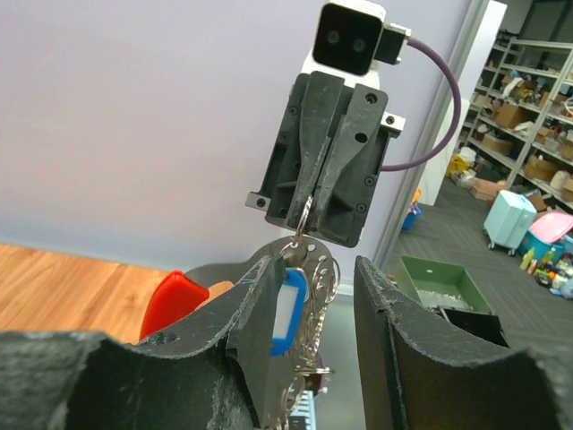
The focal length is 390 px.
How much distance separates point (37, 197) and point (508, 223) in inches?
142.54

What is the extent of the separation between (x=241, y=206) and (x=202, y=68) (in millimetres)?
284

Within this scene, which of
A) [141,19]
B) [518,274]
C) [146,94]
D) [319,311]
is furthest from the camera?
[518,274]

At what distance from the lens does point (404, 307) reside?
0.094 m

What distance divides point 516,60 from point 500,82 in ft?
1.193

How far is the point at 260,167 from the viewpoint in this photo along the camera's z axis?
2.654ft

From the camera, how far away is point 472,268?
119.52 inches

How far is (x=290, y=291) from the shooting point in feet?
0.515

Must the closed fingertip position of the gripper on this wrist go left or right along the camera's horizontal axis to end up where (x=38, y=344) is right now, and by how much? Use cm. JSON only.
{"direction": "left", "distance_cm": 3.2}

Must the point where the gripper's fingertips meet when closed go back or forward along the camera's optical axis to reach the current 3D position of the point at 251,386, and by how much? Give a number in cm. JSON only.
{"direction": "back", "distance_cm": 6.0}

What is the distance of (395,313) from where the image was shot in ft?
0.292

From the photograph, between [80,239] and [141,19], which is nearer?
[141,19]

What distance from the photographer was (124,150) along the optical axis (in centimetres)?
79.2

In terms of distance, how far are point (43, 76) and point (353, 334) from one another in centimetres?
75.7

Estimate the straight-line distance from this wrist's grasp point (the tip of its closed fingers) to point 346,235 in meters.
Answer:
0.099

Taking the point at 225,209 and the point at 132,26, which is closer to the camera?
the point at 132,26

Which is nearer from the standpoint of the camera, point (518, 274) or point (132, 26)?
point (132, 26)

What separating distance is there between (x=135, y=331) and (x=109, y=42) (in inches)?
19.95

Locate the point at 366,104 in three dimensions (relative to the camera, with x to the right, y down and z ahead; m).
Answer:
(0.050, -0.068, 0.236)

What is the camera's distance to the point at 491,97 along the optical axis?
212.63 inches

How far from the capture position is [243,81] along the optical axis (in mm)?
736

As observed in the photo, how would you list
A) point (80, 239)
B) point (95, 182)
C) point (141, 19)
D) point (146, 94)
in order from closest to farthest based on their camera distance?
point (141, 19) < point (146, 94) < point (95, 182) < point (80, 239)

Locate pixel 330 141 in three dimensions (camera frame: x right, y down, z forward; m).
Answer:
(0.025, -0.041, 0.219)

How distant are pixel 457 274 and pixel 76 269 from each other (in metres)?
0.889

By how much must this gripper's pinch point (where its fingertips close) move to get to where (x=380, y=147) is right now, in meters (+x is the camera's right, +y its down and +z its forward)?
(0.053, -0.065, 0.111)

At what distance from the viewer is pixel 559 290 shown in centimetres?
297.8

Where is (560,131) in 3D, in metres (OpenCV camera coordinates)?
(3.283, -1.008, 4.370)
